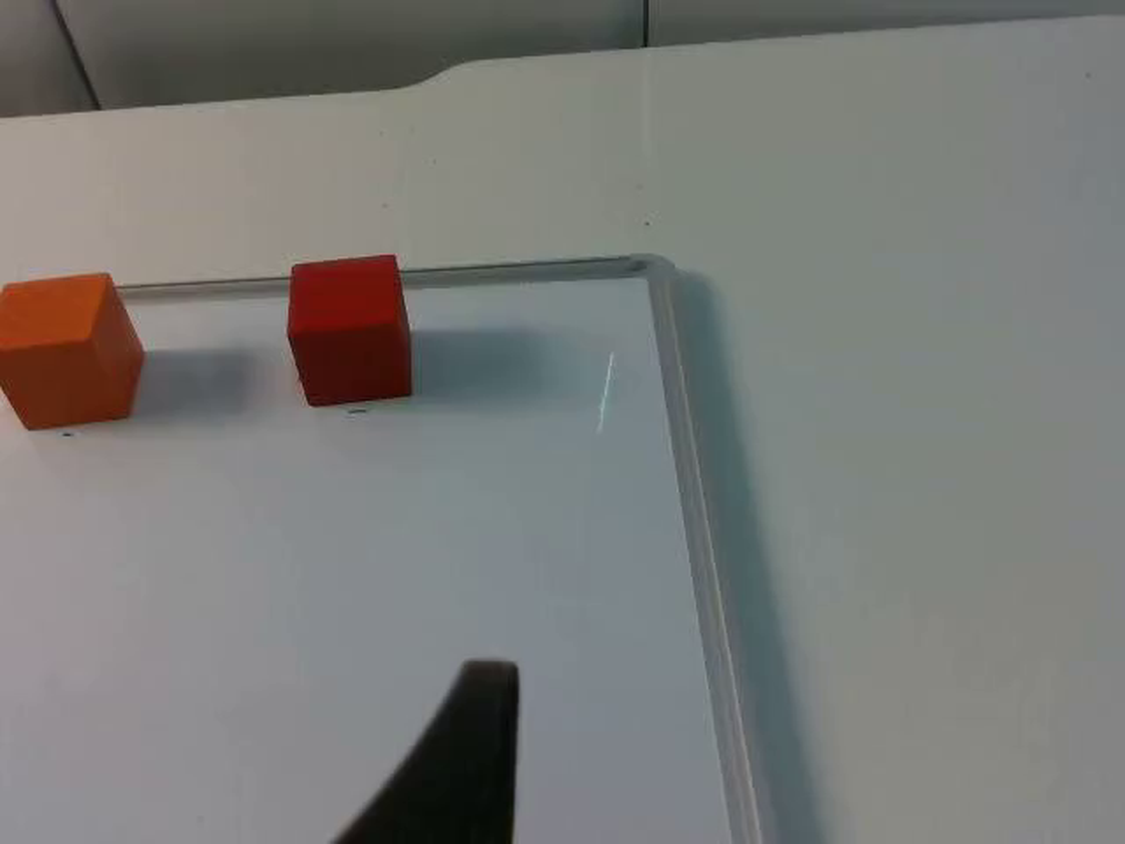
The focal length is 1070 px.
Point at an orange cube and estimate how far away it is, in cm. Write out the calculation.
Pixel: (72, 356)
Edges: (61, 279), (78, 422)
Size in the image = √((78 - 61)² + (422 - 279)²) = 144 px
Actual size ≈ 6.7 cm
Distance = focal length · actual size / size in the image = 1070 · 6.7 / 144 = 49.8 cm
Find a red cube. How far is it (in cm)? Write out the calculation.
Pixel: (348, 329)
Edges: (341, 261), (356, 401)
Size in the image = √((356 - 341)² + (401 - 261)²) = 141 px
Actual size ≈ 6.6 cm
Distance = focal length · actual size / size in the image = 1070 · 6.6 / 141 = 50.1 cm
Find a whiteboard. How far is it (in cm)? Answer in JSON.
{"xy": [252, 581], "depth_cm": 45.1}
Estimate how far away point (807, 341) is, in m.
0.536
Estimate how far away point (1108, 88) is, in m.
0.677
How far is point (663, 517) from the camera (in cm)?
46.3
